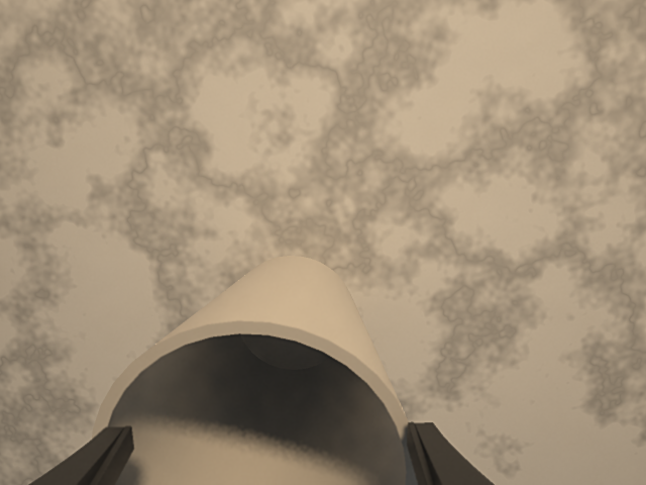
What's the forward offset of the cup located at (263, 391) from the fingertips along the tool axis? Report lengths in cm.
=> 8.0 cm.
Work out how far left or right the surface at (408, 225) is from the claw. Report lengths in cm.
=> Right by 5.0 cm.
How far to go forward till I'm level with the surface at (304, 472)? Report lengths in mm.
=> 39 mm.
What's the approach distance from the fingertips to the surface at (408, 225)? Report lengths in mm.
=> 101 mm.
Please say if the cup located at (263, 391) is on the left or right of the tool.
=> Left.
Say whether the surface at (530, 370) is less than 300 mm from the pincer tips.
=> Yes.
